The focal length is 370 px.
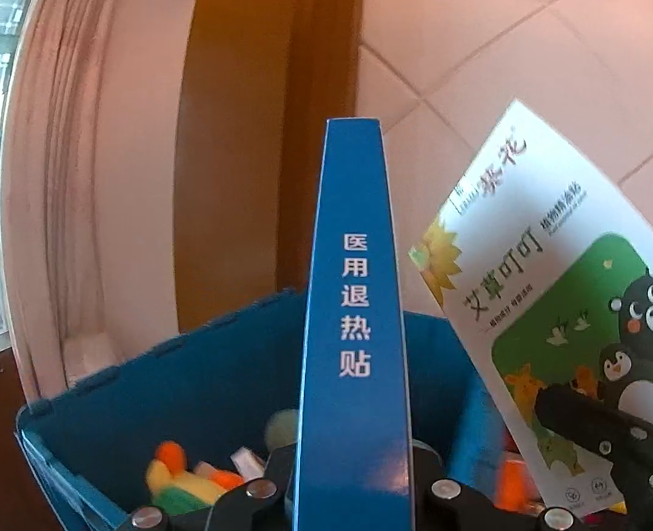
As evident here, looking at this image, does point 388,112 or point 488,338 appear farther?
point 388,112

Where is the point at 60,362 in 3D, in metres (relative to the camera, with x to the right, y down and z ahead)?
(-0.878, 0.275, 0.964)

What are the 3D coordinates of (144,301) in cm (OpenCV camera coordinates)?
(-63.2, 10.7, 118.0)

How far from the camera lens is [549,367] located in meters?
0.124

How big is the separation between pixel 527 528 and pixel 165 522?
81mm

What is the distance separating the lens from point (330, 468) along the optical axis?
63mm

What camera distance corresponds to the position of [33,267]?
878 mm

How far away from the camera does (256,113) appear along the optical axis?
73.1 cm

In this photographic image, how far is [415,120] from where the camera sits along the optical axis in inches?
30.15

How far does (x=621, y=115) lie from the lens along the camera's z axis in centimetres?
58.1

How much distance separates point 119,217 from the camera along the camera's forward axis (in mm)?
1175

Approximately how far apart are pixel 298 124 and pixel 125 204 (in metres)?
0.765

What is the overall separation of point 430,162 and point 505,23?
402 millimetres

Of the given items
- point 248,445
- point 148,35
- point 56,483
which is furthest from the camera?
point 148,35

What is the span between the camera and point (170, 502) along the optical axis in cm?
23.9

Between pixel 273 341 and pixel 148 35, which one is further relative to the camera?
pixel 148 35

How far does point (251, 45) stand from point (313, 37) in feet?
0.444

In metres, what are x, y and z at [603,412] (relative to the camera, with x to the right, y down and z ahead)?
(0.090, 0.044, 0.089)

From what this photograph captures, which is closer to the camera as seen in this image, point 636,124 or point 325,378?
point 325,378

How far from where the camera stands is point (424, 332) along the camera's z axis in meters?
0.629

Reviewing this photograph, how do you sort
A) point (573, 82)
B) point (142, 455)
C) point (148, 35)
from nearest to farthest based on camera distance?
point (142, 455) → point (573, 82) → point (148, 35)

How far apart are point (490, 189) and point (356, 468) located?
130 millimetres

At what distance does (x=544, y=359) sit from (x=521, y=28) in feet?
2.797
